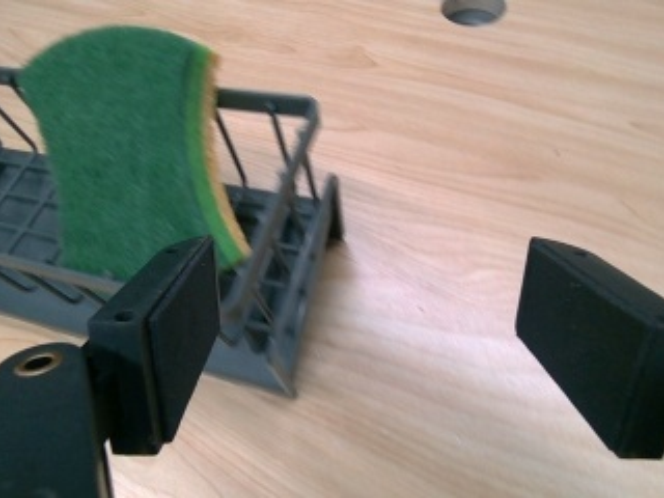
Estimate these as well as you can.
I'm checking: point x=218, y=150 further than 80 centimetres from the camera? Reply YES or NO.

NO

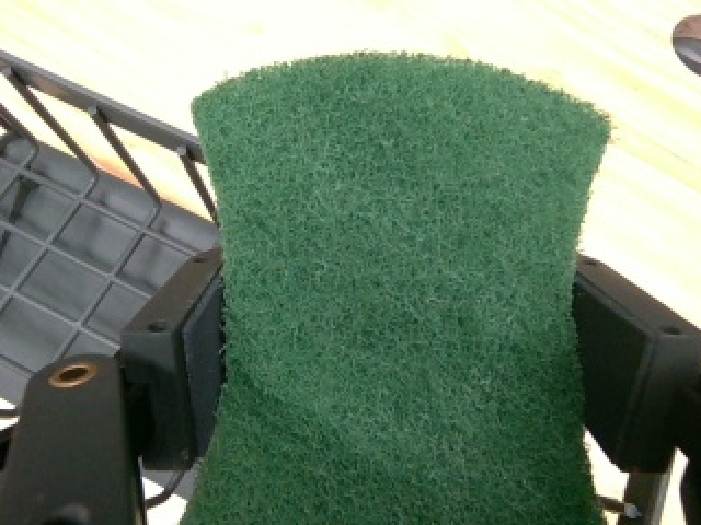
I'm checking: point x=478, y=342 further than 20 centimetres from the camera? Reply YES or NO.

NO

